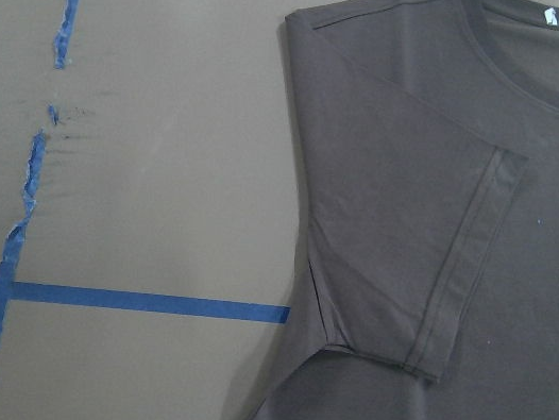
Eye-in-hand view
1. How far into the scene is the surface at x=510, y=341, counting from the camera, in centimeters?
31.5 centimeters
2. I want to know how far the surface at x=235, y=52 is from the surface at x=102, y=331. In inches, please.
8.1 inches
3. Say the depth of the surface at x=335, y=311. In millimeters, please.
301 millimeters
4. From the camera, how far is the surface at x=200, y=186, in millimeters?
312 millimeters
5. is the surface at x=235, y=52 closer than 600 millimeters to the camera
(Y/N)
Y
